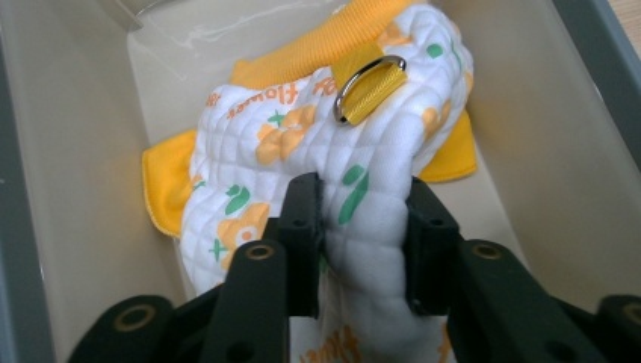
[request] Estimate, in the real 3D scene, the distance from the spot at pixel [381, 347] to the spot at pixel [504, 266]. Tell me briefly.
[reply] Around 0.037 meters, point to point.
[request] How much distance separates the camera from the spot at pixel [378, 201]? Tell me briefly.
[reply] Its depth is about 0.085 meters.
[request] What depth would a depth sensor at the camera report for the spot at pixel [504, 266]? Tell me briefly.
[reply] 0.066 meters from the camera.
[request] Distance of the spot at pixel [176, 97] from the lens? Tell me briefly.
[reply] 0.193 meters, roughly.
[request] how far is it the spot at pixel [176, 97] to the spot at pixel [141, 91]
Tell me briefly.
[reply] That's roughly 0.021 meters.
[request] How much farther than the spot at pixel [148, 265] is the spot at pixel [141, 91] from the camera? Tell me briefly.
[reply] Close to 0.041 meters.
